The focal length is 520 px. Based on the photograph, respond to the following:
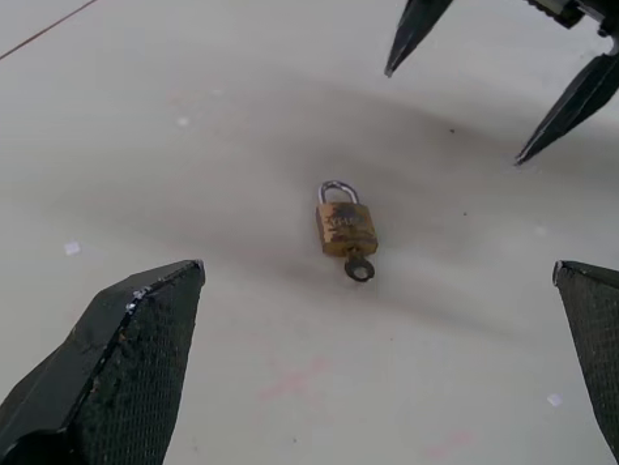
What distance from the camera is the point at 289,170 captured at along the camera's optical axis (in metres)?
0.23

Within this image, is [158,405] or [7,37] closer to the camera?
[158,405]

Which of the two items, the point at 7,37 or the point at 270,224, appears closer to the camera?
the point at 270,224

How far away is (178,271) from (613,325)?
0.07 metres

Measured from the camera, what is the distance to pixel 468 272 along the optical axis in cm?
21.1

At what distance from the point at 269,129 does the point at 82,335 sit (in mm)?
194

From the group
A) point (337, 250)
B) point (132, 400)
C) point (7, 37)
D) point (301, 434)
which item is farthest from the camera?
point (7, 37)

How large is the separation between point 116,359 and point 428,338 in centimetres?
13.9

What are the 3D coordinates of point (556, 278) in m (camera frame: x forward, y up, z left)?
(0.102, -0.009, -0.050)

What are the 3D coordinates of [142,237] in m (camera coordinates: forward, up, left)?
(0.193, -0.002, 0.061)

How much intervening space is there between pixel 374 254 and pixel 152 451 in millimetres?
147

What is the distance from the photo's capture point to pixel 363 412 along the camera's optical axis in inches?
6.35

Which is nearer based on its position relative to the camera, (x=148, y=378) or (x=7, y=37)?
(x=148, y=378)

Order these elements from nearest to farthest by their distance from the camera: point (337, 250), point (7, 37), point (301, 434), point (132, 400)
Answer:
1. point (132, 400)
2. point (301, 434)
3. point (337, 250)
4. point (7, 37)

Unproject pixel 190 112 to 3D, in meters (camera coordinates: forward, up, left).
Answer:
(0.251, 0.058, 0.057)

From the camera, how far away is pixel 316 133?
0.26 meters

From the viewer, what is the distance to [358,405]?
6.39 inches

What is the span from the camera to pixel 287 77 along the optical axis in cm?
28.9

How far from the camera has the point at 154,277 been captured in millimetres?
85

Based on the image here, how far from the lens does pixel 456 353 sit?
183mm

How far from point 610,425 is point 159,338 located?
0.237ft

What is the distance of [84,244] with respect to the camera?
7.28 inches

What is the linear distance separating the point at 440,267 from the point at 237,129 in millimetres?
115
